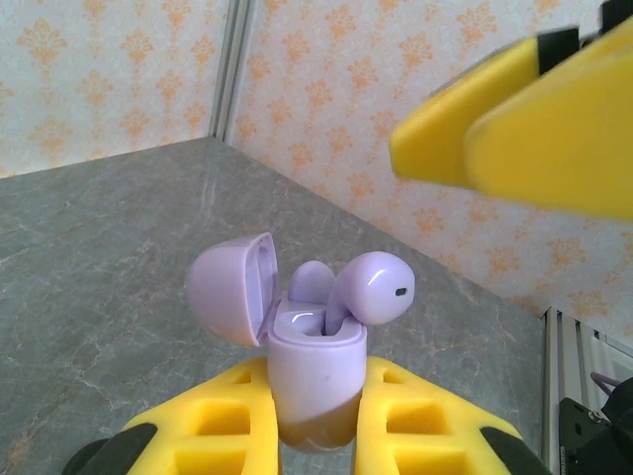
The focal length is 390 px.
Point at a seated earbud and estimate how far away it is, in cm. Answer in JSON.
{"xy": [372, 289], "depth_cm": 7.5}
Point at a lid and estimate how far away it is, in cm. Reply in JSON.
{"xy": [233, 276], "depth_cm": 7.5}
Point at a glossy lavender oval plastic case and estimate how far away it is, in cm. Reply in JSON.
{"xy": [313, 326], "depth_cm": 8.2}
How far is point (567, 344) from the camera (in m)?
0.569
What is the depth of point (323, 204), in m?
0.708
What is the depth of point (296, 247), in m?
0.569
